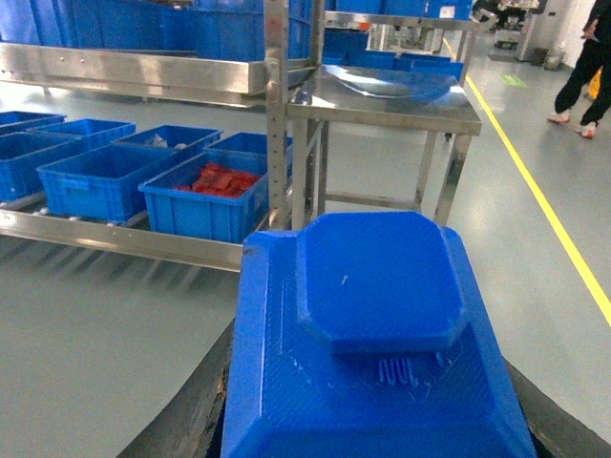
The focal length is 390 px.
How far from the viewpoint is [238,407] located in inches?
2.42

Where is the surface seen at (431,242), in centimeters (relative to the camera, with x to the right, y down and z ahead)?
(2.1, 0.1, 6.9)

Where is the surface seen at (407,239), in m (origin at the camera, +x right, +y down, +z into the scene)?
(0.017, 0.000, 0.069)

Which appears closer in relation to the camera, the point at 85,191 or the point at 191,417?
the point at 191,417

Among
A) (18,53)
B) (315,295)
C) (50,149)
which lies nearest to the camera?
(315,295)

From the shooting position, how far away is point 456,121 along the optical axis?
1043mm

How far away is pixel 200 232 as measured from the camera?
49.04 inches

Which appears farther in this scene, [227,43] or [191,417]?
[227,43]

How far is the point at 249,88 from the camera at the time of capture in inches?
36.82

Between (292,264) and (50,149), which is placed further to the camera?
(50,149)

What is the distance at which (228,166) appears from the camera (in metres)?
1.60

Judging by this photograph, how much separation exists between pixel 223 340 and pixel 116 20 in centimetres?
140.8

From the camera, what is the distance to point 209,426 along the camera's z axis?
62 mm

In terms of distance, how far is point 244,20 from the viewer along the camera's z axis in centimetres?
129.1

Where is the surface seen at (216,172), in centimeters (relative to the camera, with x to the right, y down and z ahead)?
(-39.5, -26.8, 155.4)

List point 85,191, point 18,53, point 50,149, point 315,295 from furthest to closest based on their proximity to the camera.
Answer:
point 50,149 → point 85,191 → point 18,53 → point 315,295

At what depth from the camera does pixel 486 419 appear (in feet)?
0.20

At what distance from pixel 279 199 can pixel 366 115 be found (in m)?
0.38

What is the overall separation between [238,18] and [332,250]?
1.46m

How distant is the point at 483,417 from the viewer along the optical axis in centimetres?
6.0

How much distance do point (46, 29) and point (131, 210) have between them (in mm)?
567

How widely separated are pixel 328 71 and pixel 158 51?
62.1 centimetres
